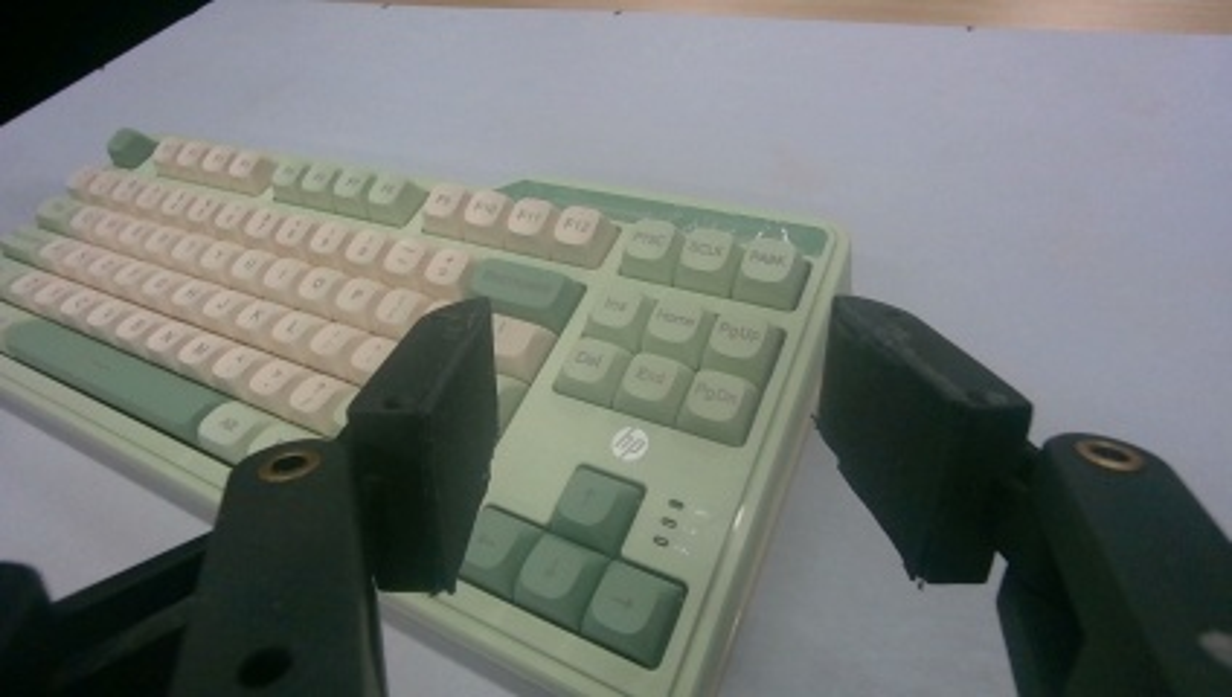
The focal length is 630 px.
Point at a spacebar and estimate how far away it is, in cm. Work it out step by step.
Location: (164, 399)
Endpoints: (102, 399), (123, 351)
Apparent size = sqrt((123 - 102)**2 + (399 - 351)**2) = 52 px
Physical size ~ 1.8 cm
Depth = focal length * physical size / apparent size = 630 * 1.8 / 52 = 21.8 cm
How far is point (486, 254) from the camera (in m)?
0.22
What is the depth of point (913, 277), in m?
0.22
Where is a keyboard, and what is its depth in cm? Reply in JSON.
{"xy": [225, 268], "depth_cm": 24.3}
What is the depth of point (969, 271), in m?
0.22
